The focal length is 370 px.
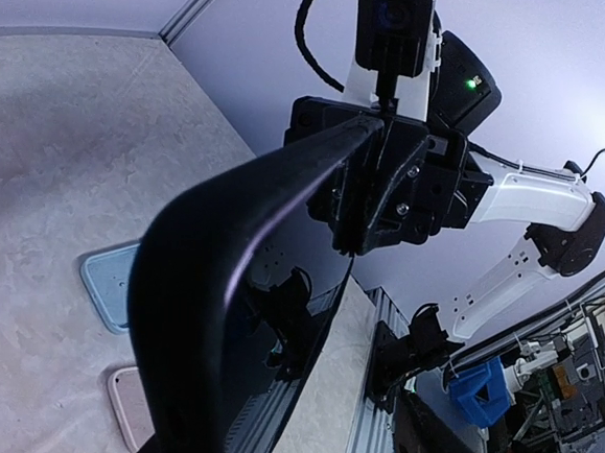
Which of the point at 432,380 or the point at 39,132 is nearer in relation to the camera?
the point at 39,132

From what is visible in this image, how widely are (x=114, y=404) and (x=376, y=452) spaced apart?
251 mm

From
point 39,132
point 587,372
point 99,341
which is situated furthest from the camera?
point 587,372

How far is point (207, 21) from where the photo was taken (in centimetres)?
69.0

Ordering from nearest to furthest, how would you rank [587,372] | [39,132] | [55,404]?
1. [55,404]
2. [39,132]
3. [587,372]

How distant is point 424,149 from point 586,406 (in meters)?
4.051

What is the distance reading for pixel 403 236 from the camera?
7.94 inches

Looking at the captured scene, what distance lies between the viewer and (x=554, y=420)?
2.753 metres

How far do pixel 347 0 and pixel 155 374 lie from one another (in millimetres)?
727

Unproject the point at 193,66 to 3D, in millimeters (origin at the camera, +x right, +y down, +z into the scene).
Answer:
(-237, -352, 734)

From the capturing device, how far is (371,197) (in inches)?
5.40

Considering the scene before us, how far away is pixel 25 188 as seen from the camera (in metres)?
0.274

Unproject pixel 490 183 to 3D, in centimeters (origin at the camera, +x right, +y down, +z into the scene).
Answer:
(16.8, -3.9, 29.9)

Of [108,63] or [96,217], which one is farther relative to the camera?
[108,63]

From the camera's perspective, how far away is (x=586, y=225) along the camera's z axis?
0.358 m

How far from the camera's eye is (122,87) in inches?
18.58

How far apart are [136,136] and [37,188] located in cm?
18.1

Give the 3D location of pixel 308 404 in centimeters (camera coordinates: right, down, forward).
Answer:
(0.8, 22.2, 42.4)

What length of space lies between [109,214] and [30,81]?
0.658 feet

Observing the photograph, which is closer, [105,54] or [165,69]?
[105,54]

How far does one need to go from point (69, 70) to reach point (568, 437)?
417.7 centimetres

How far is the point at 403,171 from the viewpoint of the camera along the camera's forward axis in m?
0.157

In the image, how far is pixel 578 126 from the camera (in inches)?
22.07
